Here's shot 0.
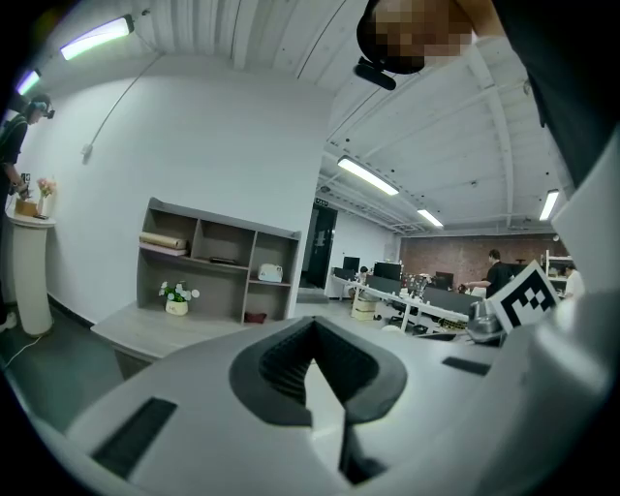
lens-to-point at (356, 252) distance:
4.3 m
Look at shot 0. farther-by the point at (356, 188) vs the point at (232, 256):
2.2 m
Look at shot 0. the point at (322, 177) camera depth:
2.6 m
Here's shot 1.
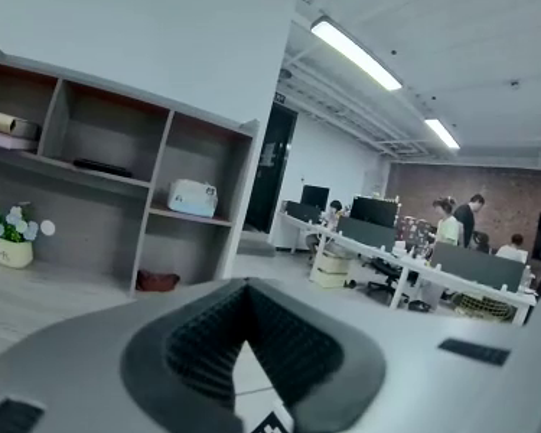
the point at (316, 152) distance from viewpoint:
4.0 m
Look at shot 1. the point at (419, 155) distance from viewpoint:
4.4 m
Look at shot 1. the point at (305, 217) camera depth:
3.4 m
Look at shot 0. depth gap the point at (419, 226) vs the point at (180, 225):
3.5 m
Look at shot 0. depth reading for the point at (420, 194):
2.6 m
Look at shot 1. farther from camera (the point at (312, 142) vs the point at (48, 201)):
the point at (312, 142)
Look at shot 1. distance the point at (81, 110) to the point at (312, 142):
3.9 m
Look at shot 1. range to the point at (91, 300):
0.4 m
